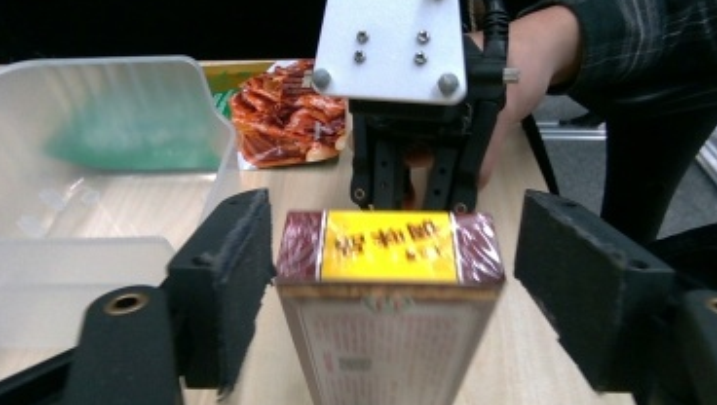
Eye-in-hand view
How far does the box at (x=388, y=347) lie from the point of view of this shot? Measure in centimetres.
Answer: I'd estimate 13.4 cm.
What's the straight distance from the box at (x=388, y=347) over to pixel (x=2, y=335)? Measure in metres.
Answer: Best guess: 0.204 m.
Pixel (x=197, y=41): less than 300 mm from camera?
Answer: No.
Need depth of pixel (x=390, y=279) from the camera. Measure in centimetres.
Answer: 10.7 cm or so.
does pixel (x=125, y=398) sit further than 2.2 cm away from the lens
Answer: Yes.
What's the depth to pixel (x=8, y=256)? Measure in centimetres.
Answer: It's about 19.7 cm away.
